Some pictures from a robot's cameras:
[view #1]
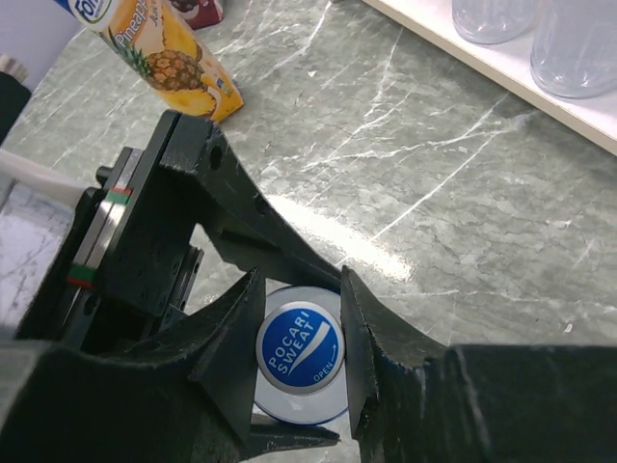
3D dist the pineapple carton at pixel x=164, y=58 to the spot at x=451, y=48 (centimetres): 27
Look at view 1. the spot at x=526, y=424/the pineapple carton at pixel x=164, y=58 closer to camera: spot at x=526, y=424
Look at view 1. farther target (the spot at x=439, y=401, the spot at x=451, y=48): spot at x=451, y=48
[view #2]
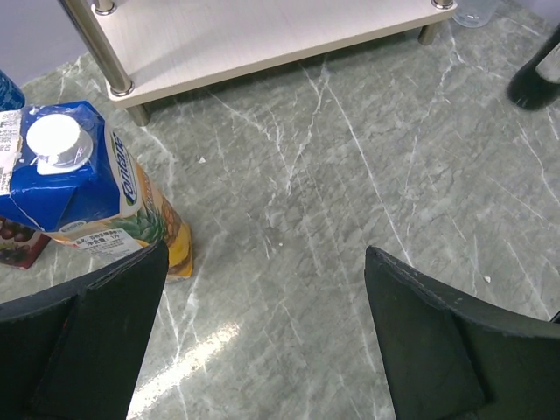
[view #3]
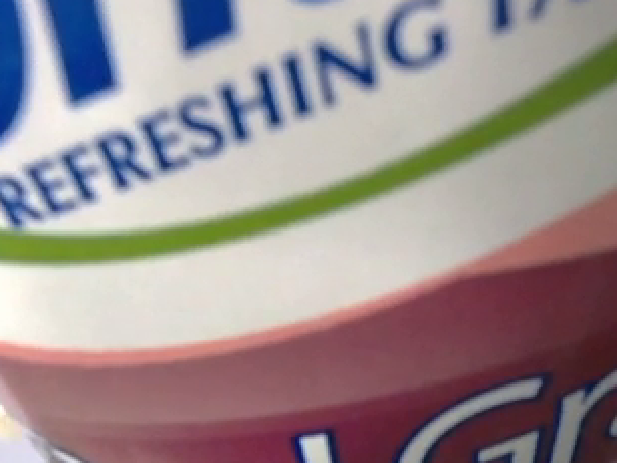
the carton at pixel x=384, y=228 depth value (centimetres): 5
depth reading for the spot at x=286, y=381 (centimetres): 6
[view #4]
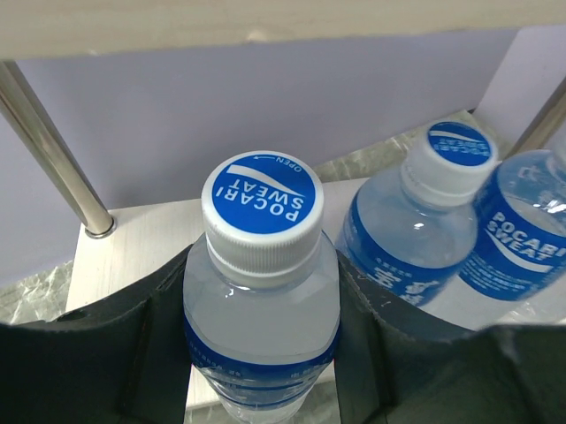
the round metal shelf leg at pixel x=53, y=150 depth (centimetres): 26
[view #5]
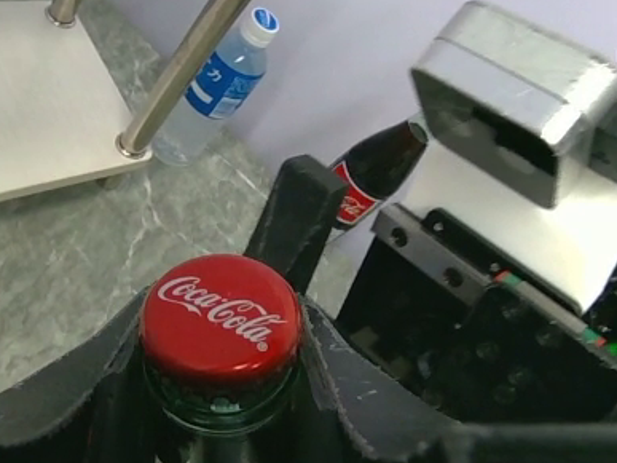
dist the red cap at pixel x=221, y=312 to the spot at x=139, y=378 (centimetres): 2
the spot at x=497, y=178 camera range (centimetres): 18
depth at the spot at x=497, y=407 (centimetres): 18
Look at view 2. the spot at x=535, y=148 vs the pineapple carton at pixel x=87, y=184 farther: spot at x=535, y=148
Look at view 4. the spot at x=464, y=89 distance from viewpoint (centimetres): 55
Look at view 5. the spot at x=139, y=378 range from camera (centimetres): 9
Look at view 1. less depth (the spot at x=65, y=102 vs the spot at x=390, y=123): spot at x=390, y=123
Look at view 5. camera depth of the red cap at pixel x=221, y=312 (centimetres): 11
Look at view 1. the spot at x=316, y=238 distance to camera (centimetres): 38
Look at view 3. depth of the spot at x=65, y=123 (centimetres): 5
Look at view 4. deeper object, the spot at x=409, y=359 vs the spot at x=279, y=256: spot at x=279, y=256
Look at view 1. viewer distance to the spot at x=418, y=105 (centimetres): 39
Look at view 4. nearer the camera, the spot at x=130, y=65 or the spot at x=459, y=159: spot at x=459, y=159
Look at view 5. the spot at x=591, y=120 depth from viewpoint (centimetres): 14
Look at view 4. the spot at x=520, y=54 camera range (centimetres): 51
